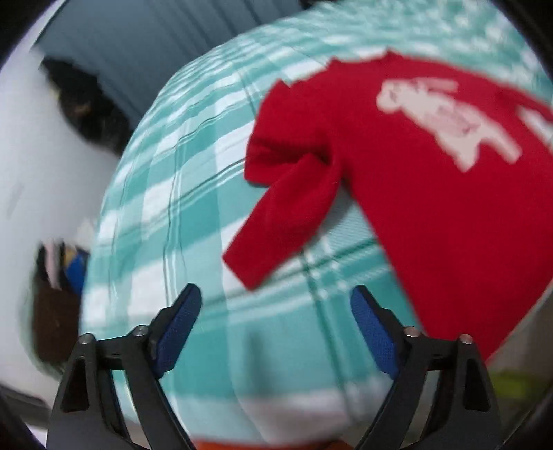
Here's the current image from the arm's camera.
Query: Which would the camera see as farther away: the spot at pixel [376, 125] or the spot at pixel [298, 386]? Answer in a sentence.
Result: Between the spot at pixel [376, 125] and the spot at pixel [298, 386], the object deeper in the scene is the spot at pixel [376, 125].
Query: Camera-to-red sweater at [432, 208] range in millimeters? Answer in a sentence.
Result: The red sweater at [432, 208] appears at a camera distance of 134 mm.
